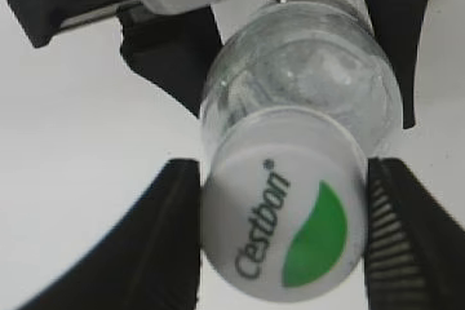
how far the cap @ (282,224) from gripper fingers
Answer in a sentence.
The cap @ (282,224) is located 5 millimetres from the end effector's fingertips.

